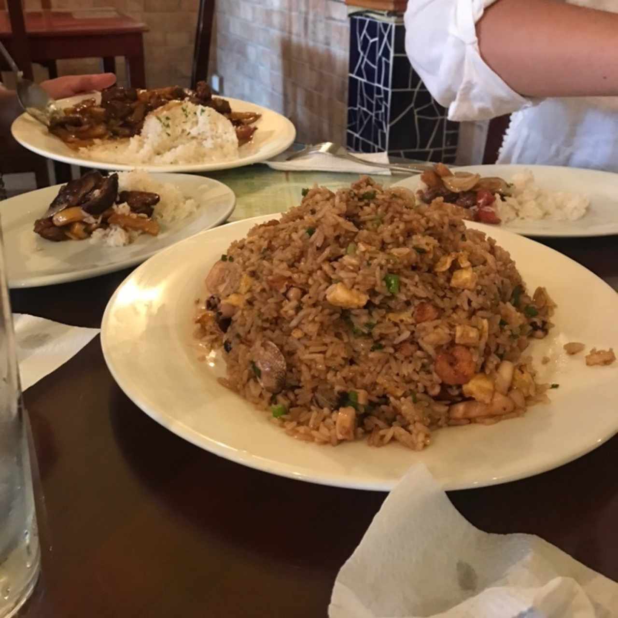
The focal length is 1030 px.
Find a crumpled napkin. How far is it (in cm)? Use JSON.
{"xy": [330, 163], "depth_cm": 110.3}
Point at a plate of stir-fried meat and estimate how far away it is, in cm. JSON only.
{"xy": [158, 131], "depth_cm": 114.9}
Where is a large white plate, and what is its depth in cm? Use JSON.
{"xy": [248, 154], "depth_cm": 113.2}
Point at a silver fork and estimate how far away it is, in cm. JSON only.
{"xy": [350, 156], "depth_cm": 111.0}
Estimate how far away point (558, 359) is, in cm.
74.4
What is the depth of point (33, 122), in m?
1.21
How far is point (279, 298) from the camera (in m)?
0.75
